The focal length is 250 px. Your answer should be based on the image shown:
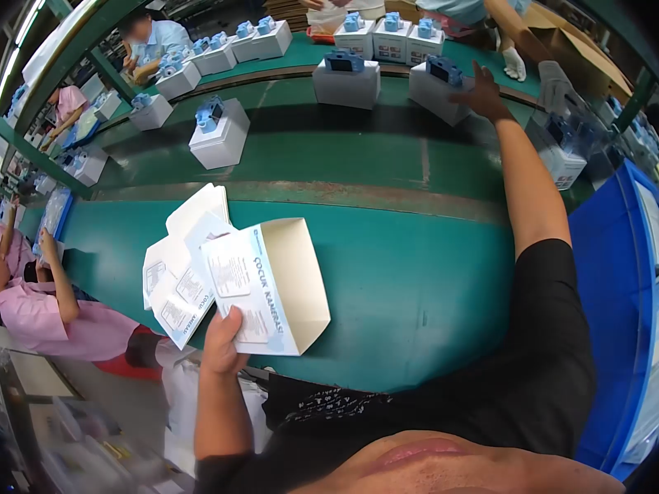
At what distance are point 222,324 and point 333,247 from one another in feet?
0.741

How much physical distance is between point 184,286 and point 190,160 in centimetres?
37.8

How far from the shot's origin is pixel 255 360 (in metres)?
0.378

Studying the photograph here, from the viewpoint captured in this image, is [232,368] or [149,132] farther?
[149,132]

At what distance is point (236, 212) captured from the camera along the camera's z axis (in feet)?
1.566

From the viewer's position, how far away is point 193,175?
541mm

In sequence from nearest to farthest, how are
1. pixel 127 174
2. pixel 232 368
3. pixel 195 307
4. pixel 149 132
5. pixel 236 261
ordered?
pixel 236 261 < pixel 232 368 < pixel 195 307 < pixel 127 174 < pixel 149 132

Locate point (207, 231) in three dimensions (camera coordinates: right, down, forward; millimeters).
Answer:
(-233, -30, 445)

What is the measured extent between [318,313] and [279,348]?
0.302ft

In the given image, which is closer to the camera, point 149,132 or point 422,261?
point 422,261

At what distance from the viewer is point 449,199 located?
0.430 meters

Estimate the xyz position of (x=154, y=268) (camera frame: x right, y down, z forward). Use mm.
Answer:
(-369, 44, 441)

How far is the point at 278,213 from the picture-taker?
46.2cm

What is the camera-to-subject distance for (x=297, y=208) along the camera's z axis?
0.458 metres

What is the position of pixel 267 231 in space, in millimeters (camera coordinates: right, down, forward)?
(-82, -20, 330)

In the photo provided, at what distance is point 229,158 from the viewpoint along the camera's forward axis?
1.660ft

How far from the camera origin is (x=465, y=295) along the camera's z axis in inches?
14.55

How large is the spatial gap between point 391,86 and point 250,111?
0.386 m

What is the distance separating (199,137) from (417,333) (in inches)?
22.60

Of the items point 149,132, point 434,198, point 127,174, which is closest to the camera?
point 434,198

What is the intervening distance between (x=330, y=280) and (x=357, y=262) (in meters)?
0.053

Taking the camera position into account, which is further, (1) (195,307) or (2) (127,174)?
(2) (127,174)

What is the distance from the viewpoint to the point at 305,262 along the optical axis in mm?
335
